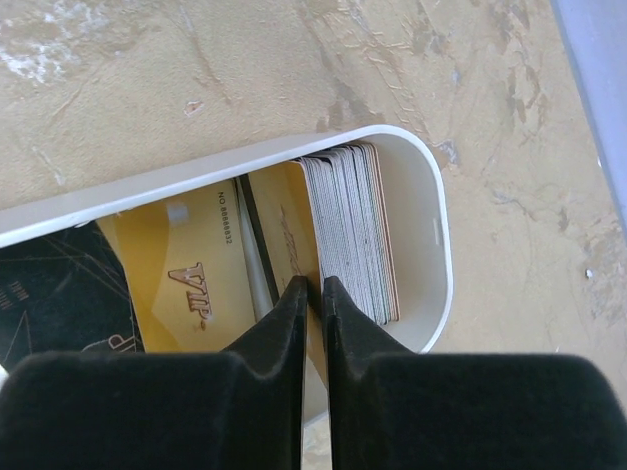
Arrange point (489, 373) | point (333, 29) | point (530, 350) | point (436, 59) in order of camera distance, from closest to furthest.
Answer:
point (489, 373) → point (333, 29) → point (436, 59) → point (530, 350)

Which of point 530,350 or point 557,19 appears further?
point 530,350

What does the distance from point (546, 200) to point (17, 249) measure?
1.176 feet

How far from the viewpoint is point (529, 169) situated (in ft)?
1.009

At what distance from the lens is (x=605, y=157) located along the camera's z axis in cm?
35.8

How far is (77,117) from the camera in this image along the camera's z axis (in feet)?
0.527

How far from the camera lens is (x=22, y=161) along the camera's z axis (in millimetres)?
155

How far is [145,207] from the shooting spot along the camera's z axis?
16.5cm

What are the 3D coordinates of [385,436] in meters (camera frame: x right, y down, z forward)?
(0.006, 0.017, 0.033)

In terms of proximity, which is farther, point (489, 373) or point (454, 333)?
point (454, 333)

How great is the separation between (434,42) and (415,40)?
1.6cm

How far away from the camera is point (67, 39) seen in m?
0.154

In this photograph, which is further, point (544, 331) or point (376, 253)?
point (544, 331)

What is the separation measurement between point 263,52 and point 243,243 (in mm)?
93

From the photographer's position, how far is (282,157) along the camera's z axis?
138 millimetres

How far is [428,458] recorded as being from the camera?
0.095ft

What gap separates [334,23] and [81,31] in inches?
4.66

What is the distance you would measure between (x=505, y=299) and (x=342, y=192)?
0.244 m

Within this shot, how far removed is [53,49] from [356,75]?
14.2 cm

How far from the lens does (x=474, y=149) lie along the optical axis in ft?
0.897

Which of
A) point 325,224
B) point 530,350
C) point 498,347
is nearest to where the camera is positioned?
point 325,224

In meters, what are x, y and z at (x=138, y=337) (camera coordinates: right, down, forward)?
(-0.079, 0.046, 0.176)

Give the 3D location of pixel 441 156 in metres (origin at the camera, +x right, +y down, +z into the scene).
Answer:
(0.085, -0.052, 0.260)
